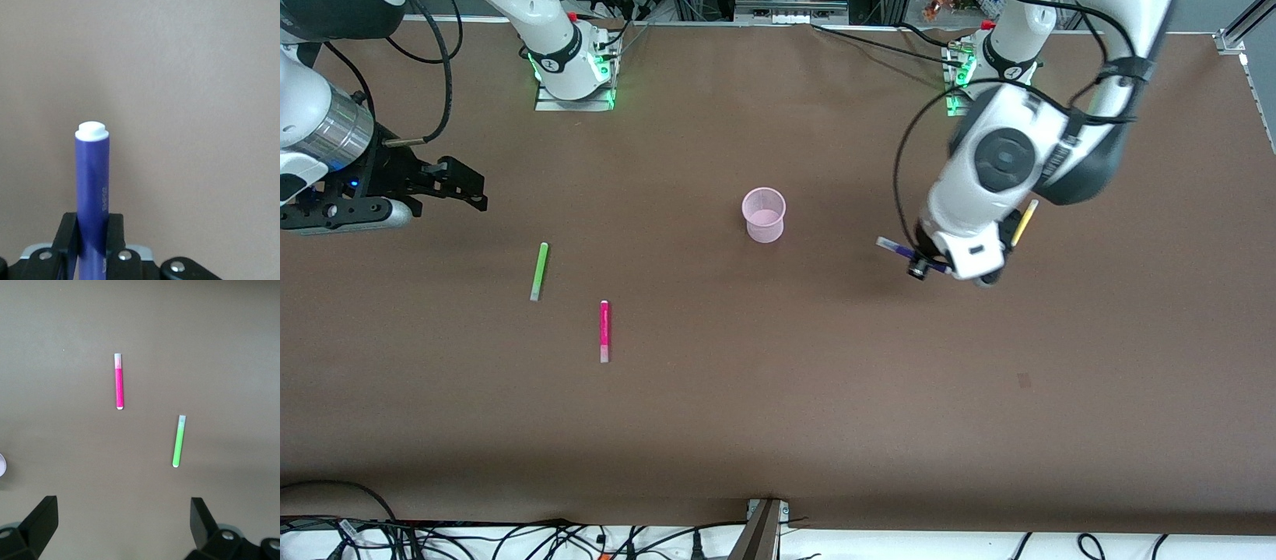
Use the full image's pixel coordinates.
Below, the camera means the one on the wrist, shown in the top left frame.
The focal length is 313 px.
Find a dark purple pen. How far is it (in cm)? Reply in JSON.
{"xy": [92, 185], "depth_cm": 14.0}
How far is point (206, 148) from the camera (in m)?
0.369
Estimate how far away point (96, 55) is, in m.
0.365
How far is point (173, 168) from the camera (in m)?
0.375
